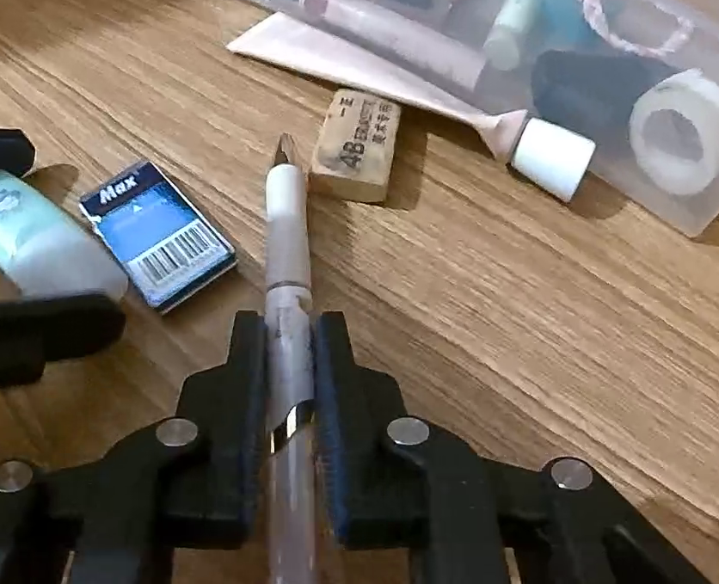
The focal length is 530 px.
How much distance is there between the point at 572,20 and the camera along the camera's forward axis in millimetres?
132

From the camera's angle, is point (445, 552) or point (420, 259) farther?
point (420, 259)

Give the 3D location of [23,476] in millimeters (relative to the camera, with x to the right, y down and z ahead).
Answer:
(-48, 30, 65)

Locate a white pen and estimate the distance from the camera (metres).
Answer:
(288, 230), 0.134 metres

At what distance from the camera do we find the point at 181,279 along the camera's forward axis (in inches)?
5.31

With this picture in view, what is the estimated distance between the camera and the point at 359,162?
0.518 feet

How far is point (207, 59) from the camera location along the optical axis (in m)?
0.191

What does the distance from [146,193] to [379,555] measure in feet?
0.389

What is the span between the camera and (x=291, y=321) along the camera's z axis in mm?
121

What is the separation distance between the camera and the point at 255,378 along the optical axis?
9.6 centimetres

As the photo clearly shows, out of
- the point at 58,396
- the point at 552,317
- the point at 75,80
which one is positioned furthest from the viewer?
the point at 75,80

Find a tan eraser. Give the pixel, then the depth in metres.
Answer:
(354, 144), 0.160 metres

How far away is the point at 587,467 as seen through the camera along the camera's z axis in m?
0.078

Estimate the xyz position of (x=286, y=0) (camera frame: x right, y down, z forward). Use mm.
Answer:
(-28, -121, 196)

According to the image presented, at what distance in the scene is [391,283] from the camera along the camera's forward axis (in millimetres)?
148

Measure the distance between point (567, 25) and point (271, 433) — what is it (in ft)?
0.448

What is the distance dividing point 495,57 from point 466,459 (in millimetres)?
135

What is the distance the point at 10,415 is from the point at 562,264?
6.44 inches

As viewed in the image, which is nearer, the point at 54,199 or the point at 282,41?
the point at 54,199
